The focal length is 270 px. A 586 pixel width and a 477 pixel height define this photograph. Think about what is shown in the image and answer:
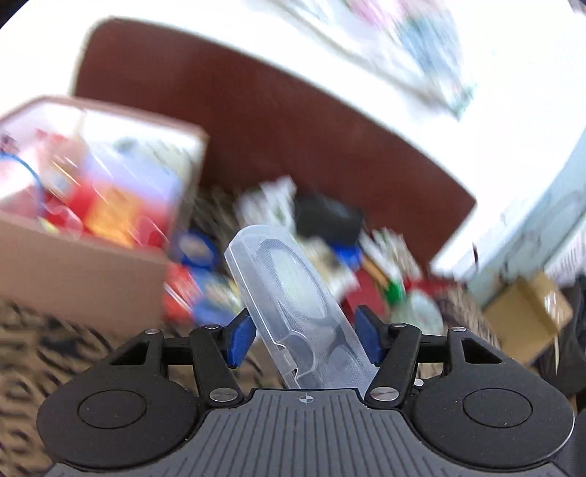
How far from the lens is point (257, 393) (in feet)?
0.202

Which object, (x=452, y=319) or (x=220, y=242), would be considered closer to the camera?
(x=220, y=242)

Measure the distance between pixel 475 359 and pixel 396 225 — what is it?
511 mm

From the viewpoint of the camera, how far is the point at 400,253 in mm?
530

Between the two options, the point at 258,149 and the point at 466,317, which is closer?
the point at 258,149

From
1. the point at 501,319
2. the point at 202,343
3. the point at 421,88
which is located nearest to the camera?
the point at 202,343

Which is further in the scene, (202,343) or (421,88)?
(421,88)

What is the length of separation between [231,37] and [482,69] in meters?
0.424

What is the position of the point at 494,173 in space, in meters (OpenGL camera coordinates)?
(0.508, 0.202, -0.578)

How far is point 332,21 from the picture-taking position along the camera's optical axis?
28.1 cm

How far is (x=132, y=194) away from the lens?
20.9 cm

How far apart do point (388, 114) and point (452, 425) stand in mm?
480

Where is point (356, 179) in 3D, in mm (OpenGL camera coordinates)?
(93, 121, -464)

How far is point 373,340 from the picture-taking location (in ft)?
0.362

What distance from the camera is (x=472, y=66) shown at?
32.3cm

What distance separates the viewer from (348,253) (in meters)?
0.409

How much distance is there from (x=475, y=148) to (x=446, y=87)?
0.234 m

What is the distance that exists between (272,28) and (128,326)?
0.398 metres

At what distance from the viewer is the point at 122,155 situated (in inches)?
8.42

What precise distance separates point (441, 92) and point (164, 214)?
0.442 meters

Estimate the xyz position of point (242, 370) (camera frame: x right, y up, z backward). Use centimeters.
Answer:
(-6.2, -12.2, -25.3)

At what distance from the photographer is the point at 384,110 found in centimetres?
41.4

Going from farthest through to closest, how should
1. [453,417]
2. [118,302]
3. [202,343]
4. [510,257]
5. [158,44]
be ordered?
[510,257] > [158,44] > [118,302] > [202,343] > [453,417]
